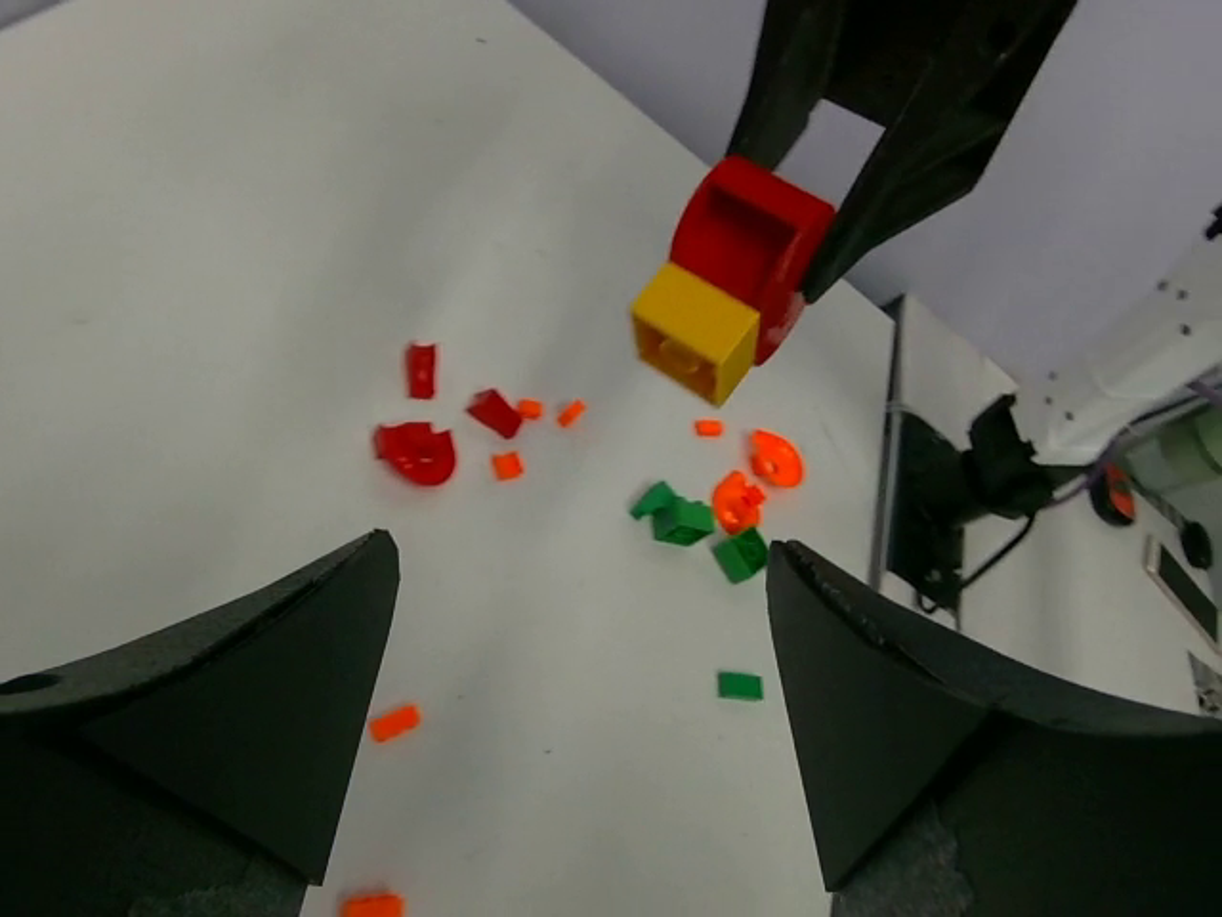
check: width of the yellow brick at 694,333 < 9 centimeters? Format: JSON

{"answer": true}

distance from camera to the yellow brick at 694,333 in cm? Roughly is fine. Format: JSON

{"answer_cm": 20}

